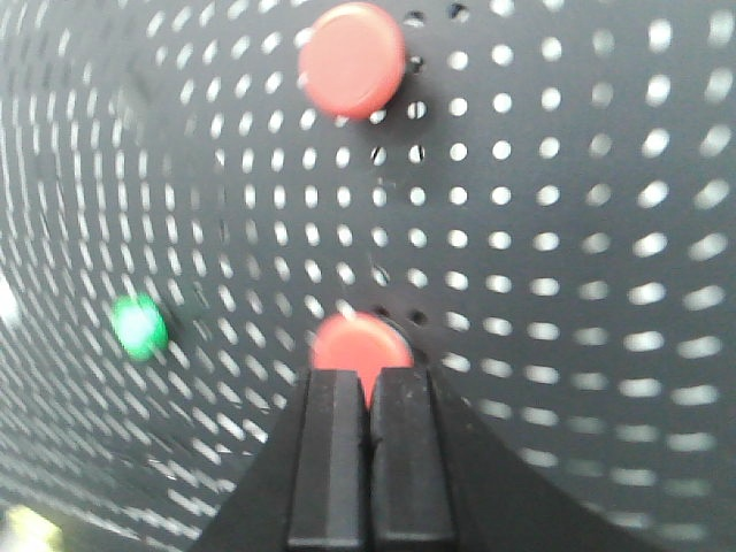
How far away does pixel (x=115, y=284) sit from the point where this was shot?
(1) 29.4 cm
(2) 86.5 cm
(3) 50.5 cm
1
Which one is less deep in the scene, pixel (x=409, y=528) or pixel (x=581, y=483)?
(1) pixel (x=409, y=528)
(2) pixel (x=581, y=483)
1
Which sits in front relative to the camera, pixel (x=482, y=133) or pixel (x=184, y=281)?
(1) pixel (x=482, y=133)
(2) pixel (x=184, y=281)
1
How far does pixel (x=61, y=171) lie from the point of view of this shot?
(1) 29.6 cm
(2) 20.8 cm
1
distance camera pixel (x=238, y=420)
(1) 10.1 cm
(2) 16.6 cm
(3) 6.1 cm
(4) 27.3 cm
4
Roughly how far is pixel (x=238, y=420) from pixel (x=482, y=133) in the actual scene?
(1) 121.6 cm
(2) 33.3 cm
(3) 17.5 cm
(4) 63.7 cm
3
